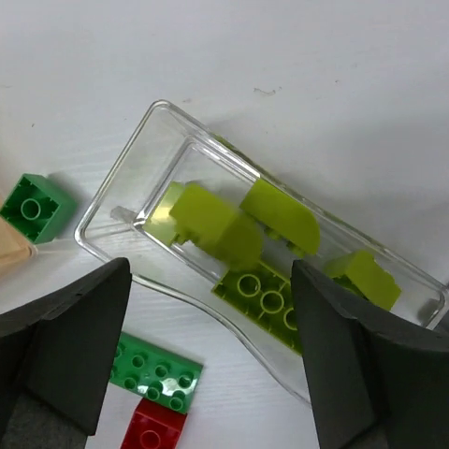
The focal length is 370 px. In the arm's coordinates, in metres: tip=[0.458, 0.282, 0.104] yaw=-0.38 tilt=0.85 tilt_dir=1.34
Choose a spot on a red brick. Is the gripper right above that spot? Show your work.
Red brick: at (152, 428)
Spot straight below the gripper: (230, 253)
Error right in the image ≈ -0.049 m
Error up in the image ≈ -0.111 m
Image right, in the arm's axes = (cos(yaw), sin(yaw)) = (cos(-0.38), sin(-0.38)) = (0.929, -0.371)
Image up, in the arm's axes = (-sin(yaw), cos(yaw)) = (0.371, 0.929)
Move = error right × image right + error up × image up = -0.049 × (0.929, -0.371) + (-0.111) × (0.371, 0.929) = (-0.087, -0.085) m
New position = tip + move = (0.458, 0.282) + (-0.087, -0.085) = (0.371, 0.197) m
Distance to move = √((-0.087)² + (-0.085)²) = 0.122 m
Lined up (within 0.02 m)? 0.122 ≥ 0.02, so no
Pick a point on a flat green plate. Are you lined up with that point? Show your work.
Flat green plate: at (154, 371)
Spot straight below the gripper: (230, 253)
Error right in the image ≈ -0.050 m
Error up in the image ≈ -0.078 m
Image right, in the arm's axes = (cos(yaw), sin(yaw)) = (cos(-0.38), sin(-0.38)) = (0.929, -0.371)
Image up, in the arm's axes = (-sin(yaw), cos(yaw)) = (0.371, 0.929)
Move = error right × image right + error up × image up = -0.050 × (0.929, -0.371) + (-0.078) × (0.371, 0.929) = (-0.075, -0.054) m
New position = tip + move = (0.458, 0.282) + (-0.075, -0.054) = (0.383, 0.228) m
Distance to move = √((-0.075)² + (-0.054)²) = 0.092 m
Lined up (within 0.02 m)? 0.092 ≥ 0.02, so no
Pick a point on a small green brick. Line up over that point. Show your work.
Small green brick: at (33, 208)
Spot straight below the gripper: (230, 253)
Error right in the image ≈ -0.126 m
Error up in the image ≈ 0.024 m
Image right, in the arm's axes = (cos(yaw), sin(yaw)) = (cos(-0.38), sin(-0.38)) = (0.929, -0.371)
Image up, in the arm's axes = (-sin(yaw), cos(yaw)) = (0.371, 0.929)
Move = error right × image right + error up × image up = -0.126 × (0.929, -0.371) + 0.024 × (0.371, 0.929) = (-0.108, 0.069) m
New position = tip + move = (0.458, 0.282) + (-0.108, 0.069) = (0.350, 0.351) m
Distance to move = √((-0.108)² + 0.069²) = 0.128 m
Already lined up (within 0.02 m)? 0.128 ≥ 0.02, so no
